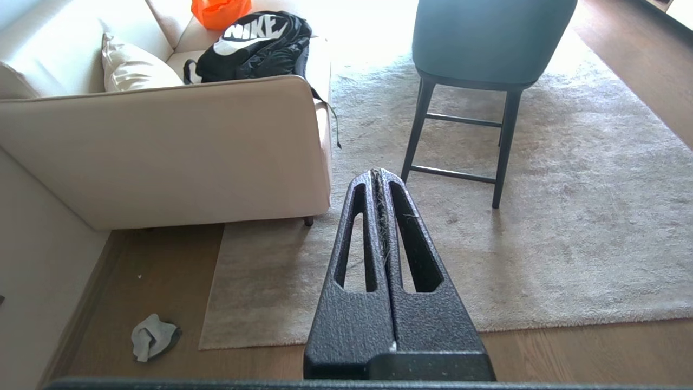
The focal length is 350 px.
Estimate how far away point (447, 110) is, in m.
1.75
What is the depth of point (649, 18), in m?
2.21
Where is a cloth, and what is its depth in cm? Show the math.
Position in the image: (152, 337)
Edge pixels: (141, 322), (164, 352)
Size in the image = √((164 − 141)² + (352 − 322)²) = 38 px
Actual size ≈ 11.8 cm
Distance = focal length × actual size ÷ size in the image = 350 × 11.8 ÷ 38 = 108.7 cm
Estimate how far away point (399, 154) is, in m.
1.57
